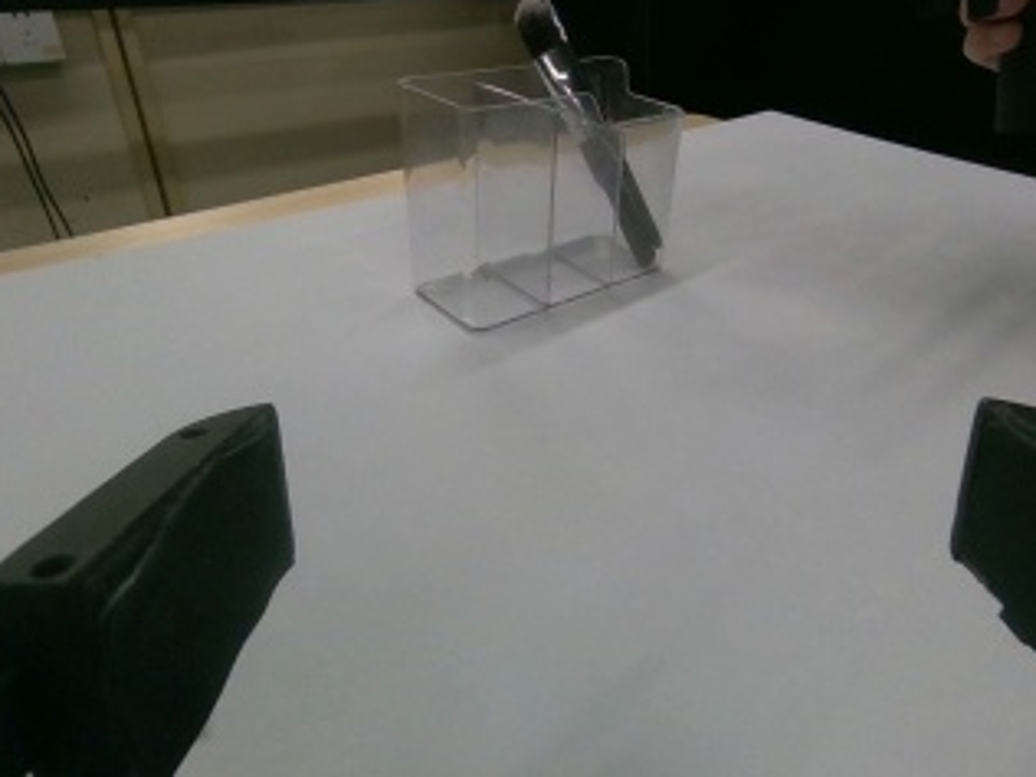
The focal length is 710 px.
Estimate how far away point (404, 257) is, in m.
0.395
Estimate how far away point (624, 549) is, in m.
0.224
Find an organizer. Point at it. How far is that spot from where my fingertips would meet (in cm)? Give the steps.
Where the fingertips would meet: pixel (612, 431), depth: about 11.4 cm
Organizer: pixel (539, 185), depth: about 30.8 cm
Forward = object depth - fingertip depth = 30.8 - 11.4 = 19.4 cm
Right of the fingertips: about -1.5 cm
Down from the fingertips: about -9.4 cm
Total distance = sqrt(forward^2 + right^2 + down^2) = sqrt(19.4^2 + (-1.5)^2 + (-9.4)^2) = 21.6 cm
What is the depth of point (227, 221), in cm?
48.0
